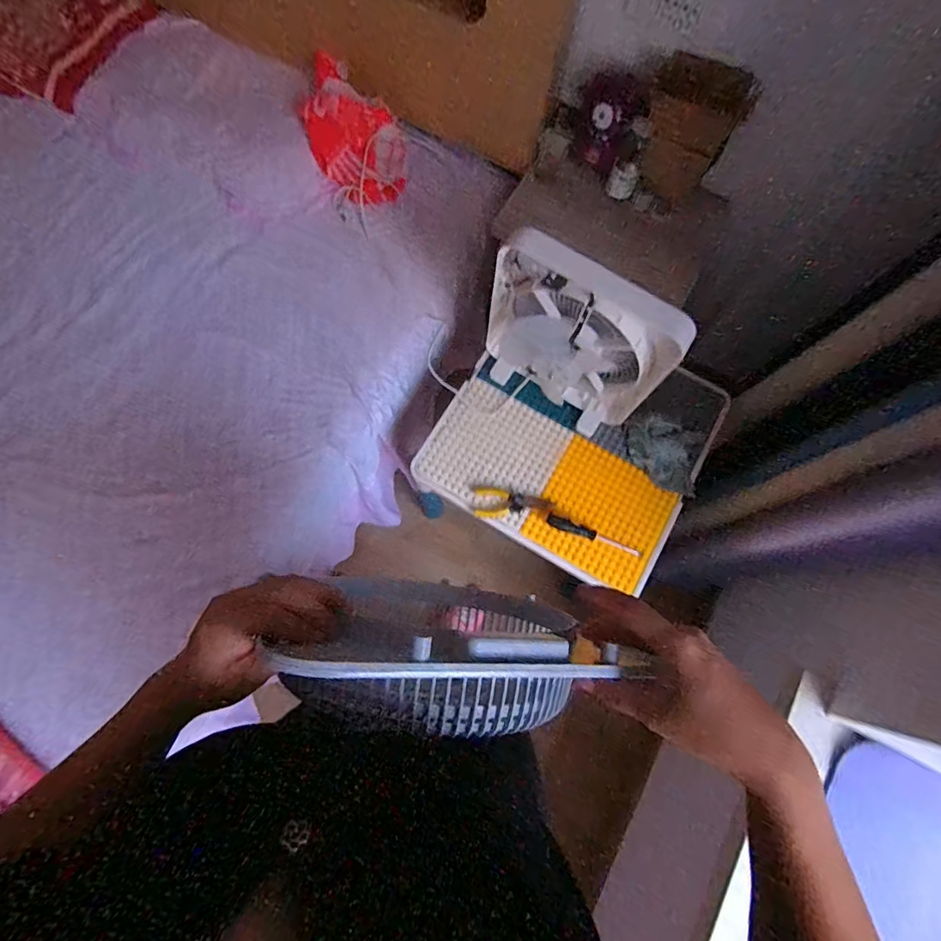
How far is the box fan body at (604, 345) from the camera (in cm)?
87.2
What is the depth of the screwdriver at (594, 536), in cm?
94.2
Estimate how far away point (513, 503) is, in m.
0.959
